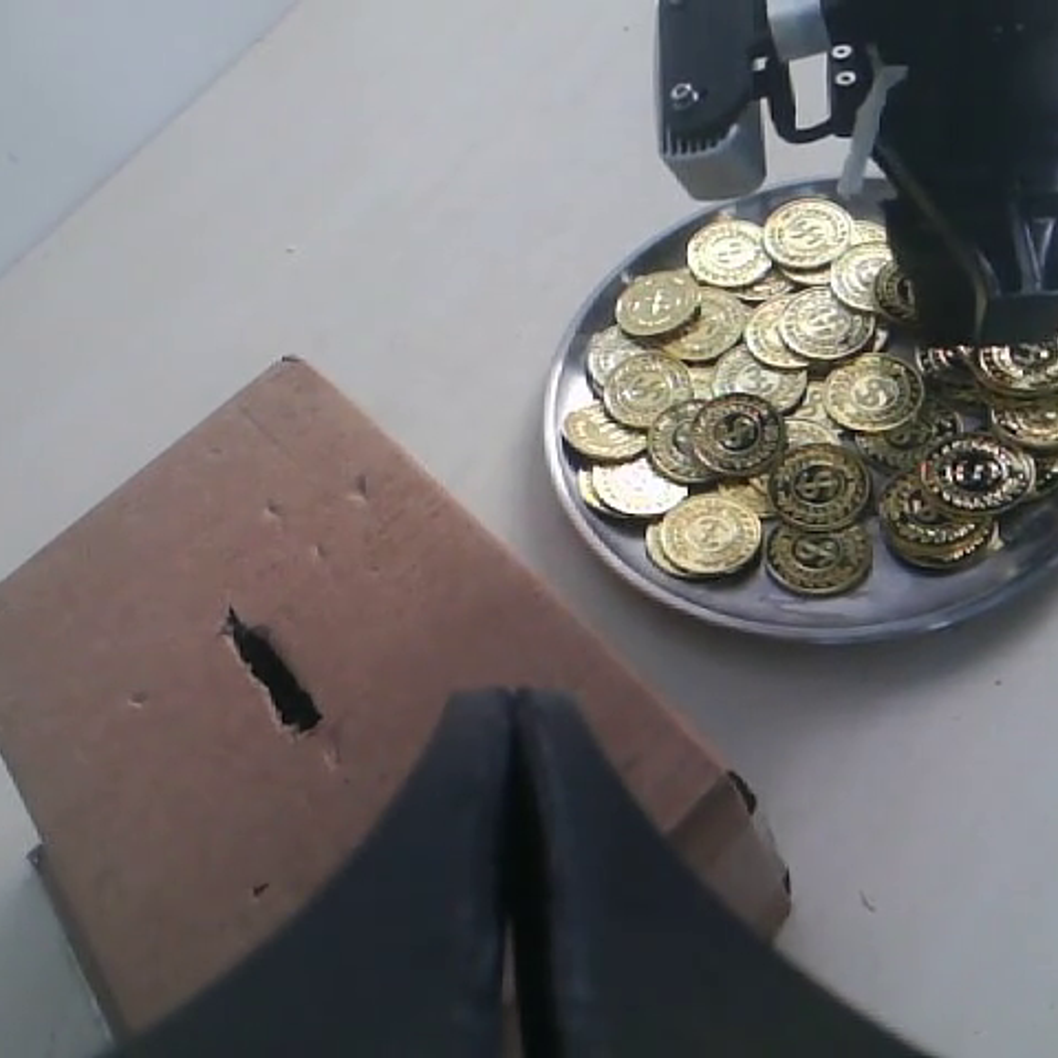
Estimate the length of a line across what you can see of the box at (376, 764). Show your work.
Actual span ≈ 13.7 cm
Opposite edges: (93, 989), (568, 613)
Apparent span = √((568 − 93)² + (989 − 613)²) = 606 px
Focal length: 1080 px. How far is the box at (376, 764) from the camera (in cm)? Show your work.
Distance from the camera = focal length × actual span ÷ apparent span = 1080 × 13.7 ÷ 606 = 24.4 cm
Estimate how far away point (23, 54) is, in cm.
54.9
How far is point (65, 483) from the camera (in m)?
0.491
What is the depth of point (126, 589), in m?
0.305
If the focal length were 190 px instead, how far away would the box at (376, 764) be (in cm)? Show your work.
Distance from the camera = focal length × actual span ÷ apparent span = 190 × 13.7 ÷ 606 = 4.3 cm
